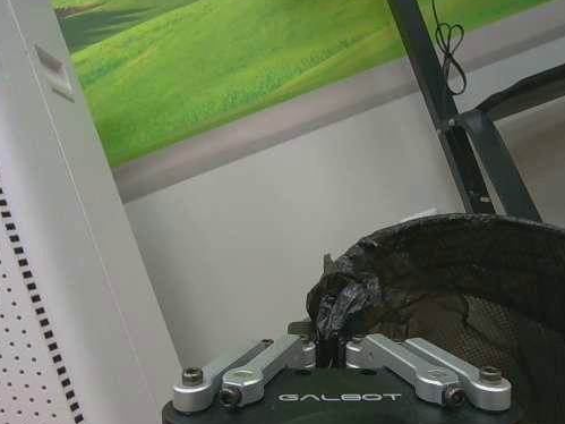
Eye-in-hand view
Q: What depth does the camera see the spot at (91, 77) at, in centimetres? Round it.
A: The distance from the camera to the spot at (91, 77) is 104 cm.
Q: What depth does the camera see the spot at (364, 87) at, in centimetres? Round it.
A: The distance from the camera to the spot at (364, 87) is 100 cm.
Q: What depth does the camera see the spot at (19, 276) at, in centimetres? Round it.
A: The distance from the camera to the spot at (19, 276) is 49 cm.
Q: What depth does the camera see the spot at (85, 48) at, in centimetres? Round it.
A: The distance from the camera to the spot at (85, 48) is 104 cm.
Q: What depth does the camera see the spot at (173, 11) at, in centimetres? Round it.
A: The distance from the camera to the spot at (173, 11) is 103 cm.
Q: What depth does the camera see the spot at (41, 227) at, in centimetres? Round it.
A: The distance from the camera to the spot at (41, 227) is 52 cm.
